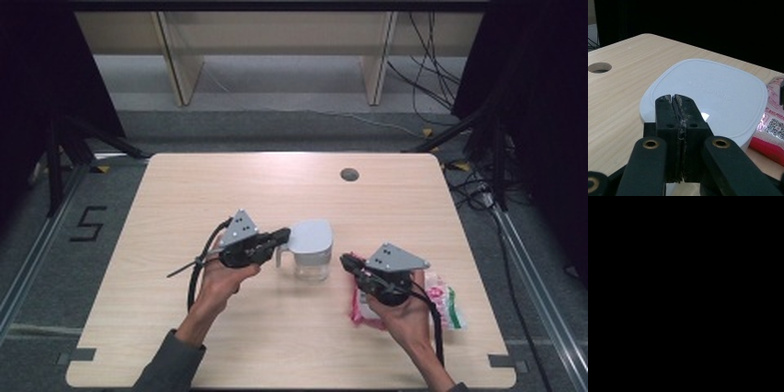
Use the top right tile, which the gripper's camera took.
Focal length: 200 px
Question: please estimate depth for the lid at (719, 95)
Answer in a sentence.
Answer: The lid at (719, 95) lies at roughly 15.8 cm from the camera.

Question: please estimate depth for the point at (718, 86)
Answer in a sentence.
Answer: The point at (718, 86) lies at roughly 16.7 cm from the camera.

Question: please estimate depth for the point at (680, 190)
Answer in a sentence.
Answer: The point at (680, 190) lies at roughly 20.6 cm from the camera.

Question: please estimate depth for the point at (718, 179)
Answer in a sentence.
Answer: The point at (718, 179) lies at roughly 6.3 cm from the camera.

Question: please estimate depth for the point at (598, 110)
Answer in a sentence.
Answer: The point at (598, 110) lies at roughly 28.6 cm from the camera.

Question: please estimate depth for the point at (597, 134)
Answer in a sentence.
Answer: The point at (597, 134) lies at roughly 24.7 cm from the camera.

